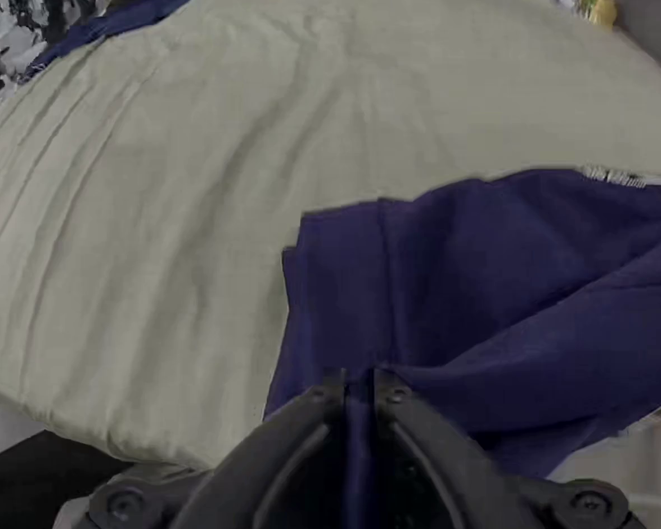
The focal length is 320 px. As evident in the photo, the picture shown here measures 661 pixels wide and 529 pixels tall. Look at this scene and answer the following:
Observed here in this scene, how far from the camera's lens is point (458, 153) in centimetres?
23.4

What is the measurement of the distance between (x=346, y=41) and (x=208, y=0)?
485 mm

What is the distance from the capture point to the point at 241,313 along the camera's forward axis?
0.606 feet

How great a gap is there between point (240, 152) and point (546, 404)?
27.0 cm

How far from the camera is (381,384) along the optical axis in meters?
0.097

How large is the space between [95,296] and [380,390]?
0.217 metres

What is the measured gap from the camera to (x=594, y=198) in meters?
0.164

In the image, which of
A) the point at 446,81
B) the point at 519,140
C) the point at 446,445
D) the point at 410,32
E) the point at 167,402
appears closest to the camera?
the point at 446,445

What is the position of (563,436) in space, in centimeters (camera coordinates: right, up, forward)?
(11.0, -8.7, 11.3)

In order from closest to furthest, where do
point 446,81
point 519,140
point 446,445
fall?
point 446,445 < point 519,140 < point 446,81

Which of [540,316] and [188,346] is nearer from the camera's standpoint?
[540,316]

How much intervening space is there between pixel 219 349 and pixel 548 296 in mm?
184

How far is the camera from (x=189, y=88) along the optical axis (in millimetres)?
316

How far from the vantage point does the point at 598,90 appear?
0.287 meters

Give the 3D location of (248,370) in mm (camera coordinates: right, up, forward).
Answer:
(-46, -58, 169)

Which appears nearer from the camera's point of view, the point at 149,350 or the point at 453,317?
the point at 453,317

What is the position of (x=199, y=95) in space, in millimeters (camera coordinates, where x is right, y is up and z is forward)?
(-149, 183, 304)

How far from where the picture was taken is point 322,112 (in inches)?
10.51

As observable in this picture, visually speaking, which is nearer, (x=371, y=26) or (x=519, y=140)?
(x=519, y=140)

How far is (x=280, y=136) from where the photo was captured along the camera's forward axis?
0.839 ft

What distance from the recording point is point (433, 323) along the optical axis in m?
0.149

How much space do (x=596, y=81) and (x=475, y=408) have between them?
1.615 feet

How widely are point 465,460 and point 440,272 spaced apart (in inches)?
4.33
